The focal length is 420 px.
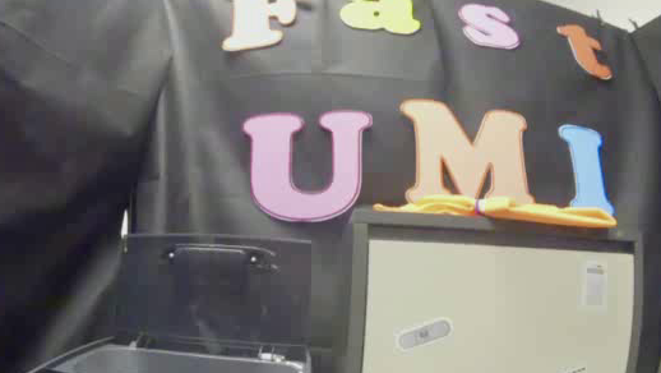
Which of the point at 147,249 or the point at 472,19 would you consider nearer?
the point at 147,249

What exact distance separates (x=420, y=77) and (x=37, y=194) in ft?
2.996

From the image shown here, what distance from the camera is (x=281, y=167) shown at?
0.990 meters

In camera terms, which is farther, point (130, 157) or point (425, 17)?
point (425, 17)

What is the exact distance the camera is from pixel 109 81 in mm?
755

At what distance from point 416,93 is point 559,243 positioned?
709 mm

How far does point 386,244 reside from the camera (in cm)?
38.9

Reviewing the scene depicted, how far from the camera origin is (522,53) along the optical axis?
1.108m

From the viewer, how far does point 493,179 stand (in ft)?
3.150

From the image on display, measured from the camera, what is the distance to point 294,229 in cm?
95.4

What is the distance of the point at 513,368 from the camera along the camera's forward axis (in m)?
0.365

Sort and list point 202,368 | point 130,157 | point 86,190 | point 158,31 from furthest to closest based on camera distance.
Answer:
point 158,31, point 130,157, point 86,190, point 202,368

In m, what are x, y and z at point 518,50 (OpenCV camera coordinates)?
(0.562, -0.498, 1.110)

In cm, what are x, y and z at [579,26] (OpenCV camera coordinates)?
(88.3, -71.7, 118.5)

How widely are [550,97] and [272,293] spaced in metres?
0.976

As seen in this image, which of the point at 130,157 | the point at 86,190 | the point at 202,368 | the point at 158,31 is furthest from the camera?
the point at 158,31

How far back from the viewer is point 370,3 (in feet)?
3.714

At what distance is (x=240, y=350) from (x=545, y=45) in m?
1.294

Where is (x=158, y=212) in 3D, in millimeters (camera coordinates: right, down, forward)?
(-378, 55, 874)

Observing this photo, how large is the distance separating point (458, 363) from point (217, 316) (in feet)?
1.442

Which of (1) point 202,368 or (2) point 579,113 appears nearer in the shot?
(1) point 202,368

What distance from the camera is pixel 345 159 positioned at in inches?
38.54

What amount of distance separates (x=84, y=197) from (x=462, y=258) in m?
0.667
